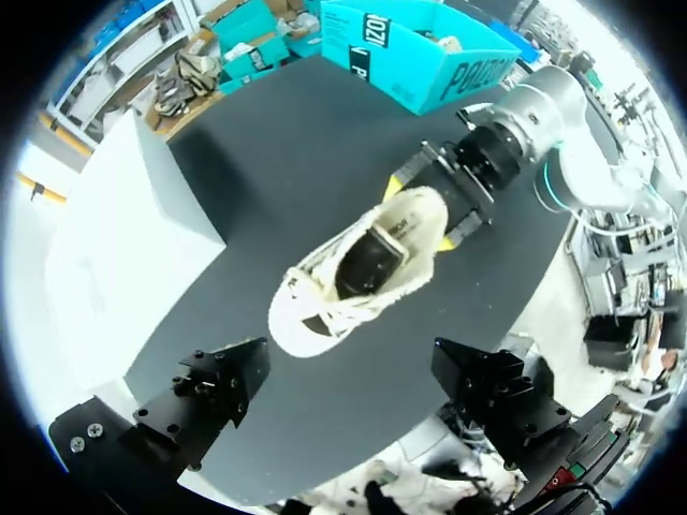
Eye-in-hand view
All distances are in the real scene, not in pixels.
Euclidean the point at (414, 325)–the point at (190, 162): 17.4 inches
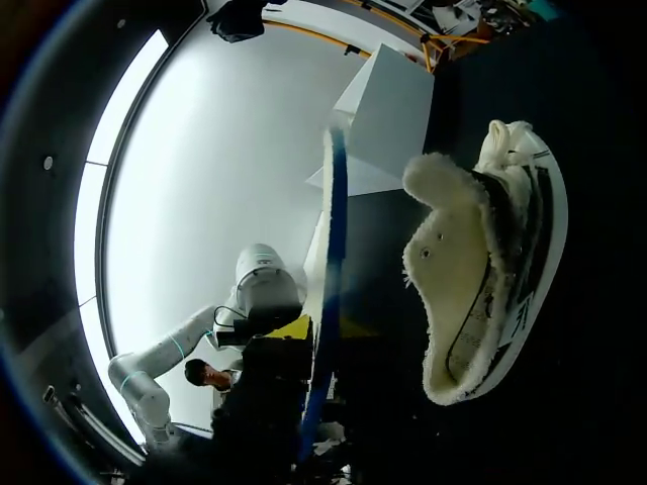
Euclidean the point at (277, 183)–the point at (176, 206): 32.1 inches
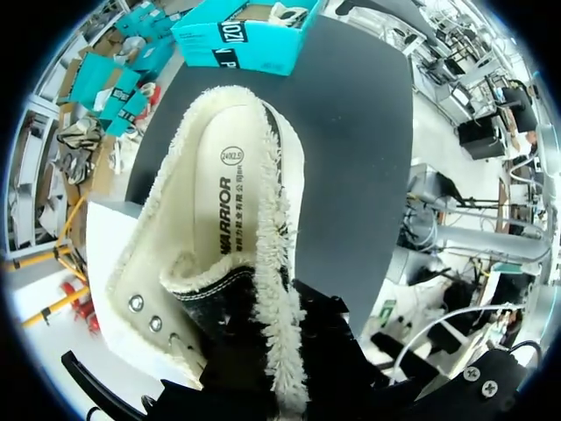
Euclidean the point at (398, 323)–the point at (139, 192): 79.6 inches
